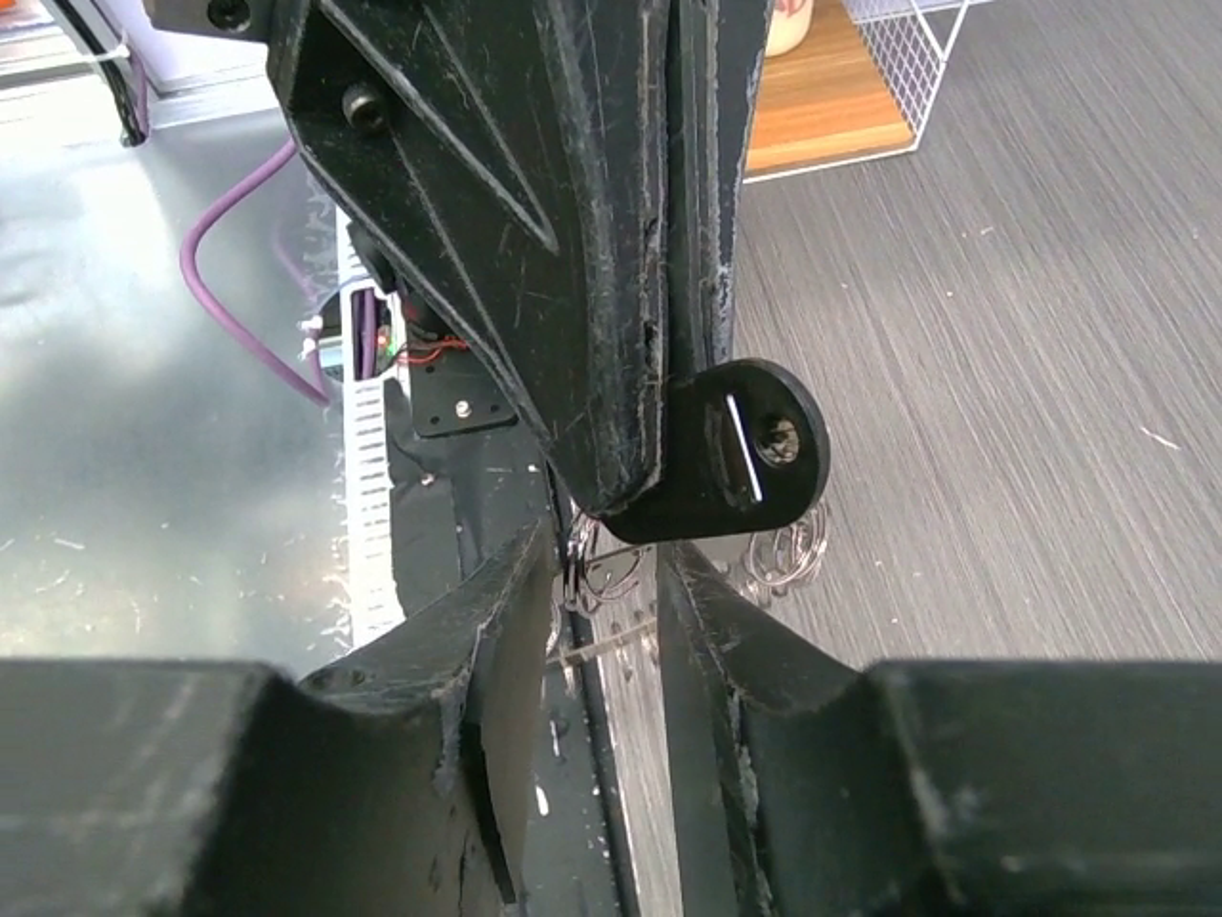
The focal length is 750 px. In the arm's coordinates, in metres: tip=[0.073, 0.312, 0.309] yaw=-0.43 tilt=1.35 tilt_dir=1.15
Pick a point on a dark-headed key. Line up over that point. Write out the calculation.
Dark-headed key: at (741, 442)
Spot straight below the gripper: (599, 547)
Error right in the image ~ 0.023 m
Error up in the image ~ -0.008 m, after correcting for the viewing angle (in raw pixels, the point is above the landing spot)
Image right, in the arm's axes = (cos(yaw), sin(yaw)) = (cos(-0.43), sin(-0.43)) = (0.909, -0.417)
Image up, in the arm's axes = (-sin(yaw), cos(yaw)) = (0.417, 0.909)
Move = error right * image right + error up * image up = 0.023 * (0.909, -0.417) + (-0.008) * (0.417, 0.909) = (0.018, -0.017) m
Target = tip + move = (0.073, 0.312) + (0.018, -0.017) = (0.091, 0.295) m
Distance to move = sqrt(0.018**2 + (-0.017)**2) = 0.025 m
Lined up before the move (within 0.02 m)? 0.025 >= 0.02, so no
